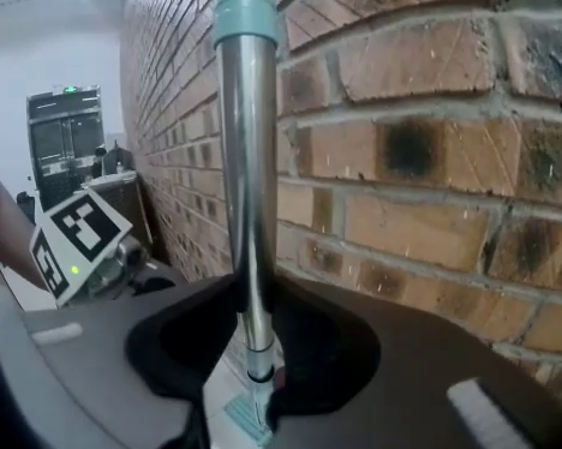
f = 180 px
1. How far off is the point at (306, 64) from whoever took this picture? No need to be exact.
Relative to the camera, the point at (306, 64) sits at a depth of 5 inches.
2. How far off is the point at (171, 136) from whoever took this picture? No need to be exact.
Relative to the camera, the point at (171, 136) sits at a depth of 17 inches.
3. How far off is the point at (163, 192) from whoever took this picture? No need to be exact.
Relative to the camera, the point at (163, 192) sits at a depth of 28 inches.
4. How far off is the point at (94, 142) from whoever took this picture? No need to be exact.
Relative to the camera, the point at (94, 142) sits at a depth of 99 inches.
